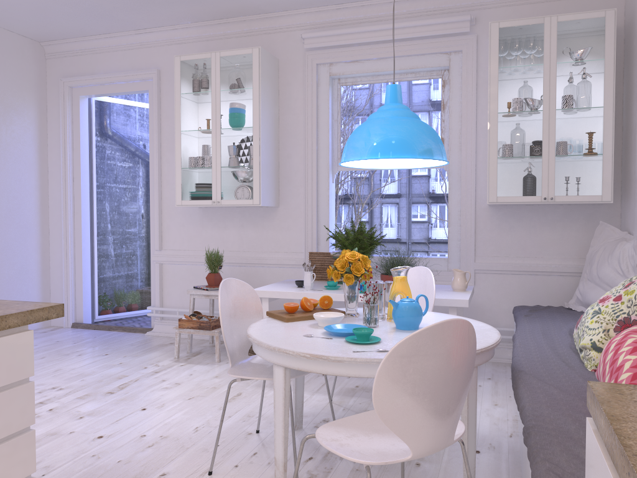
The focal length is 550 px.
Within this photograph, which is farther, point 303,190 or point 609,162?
point 303,190

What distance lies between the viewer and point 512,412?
3.21 meters

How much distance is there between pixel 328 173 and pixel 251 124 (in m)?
0.79

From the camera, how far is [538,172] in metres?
3.90

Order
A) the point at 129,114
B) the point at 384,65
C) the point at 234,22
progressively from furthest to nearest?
the point at 129,114 > the point at 234,22 > the point at 384,65

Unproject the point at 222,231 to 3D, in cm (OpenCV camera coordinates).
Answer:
(-90, -7, 514)

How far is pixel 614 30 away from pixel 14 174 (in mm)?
5273

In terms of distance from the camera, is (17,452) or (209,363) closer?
(17,452)

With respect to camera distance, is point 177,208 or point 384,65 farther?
point 177,208

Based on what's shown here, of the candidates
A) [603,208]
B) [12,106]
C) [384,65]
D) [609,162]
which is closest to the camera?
[609,162]

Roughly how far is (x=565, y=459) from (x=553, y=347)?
139 cm

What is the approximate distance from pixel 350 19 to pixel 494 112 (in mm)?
1544

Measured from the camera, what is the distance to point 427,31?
14.5 feet

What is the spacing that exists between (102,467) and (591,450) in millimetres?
2245

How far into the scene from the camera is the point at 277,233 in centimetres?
497

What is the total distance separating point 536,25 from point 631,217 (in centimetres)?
148

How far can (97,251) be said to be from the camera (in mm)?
5935

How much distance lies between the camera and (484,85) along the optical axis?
437 centimetres

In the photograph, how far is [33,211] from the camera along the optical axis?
18.3ft

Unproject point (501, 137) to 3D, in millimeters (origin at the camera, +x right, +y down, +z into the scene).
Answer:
(1314, -732, 3971)

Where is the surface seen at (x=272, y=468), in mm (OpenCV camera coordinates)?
(-207, 1039, 2493)

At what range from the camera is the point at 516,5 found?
428cm

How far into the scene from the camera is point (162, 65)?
5282 millimetres
